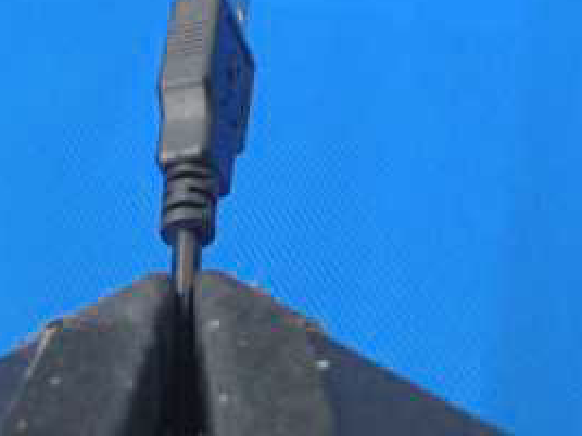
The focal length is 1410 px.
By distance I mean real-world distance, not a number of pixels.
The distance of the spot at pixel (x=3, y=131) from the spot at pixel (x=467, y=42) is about 9.4 cm.
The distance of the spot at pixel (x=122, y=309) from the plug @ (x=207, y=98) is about 4.0 cm.
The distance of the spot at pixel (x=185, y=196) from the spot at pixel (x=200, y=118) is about 1.0 cm.
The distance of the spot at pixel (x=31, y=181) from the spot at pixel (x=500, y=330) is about 9.3 cm.
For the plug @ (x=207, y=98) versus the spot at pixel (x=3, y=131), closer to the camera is the plug @ (x=207, y=98).
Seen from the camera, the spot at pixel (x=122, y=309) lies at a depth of 13.3 cm.
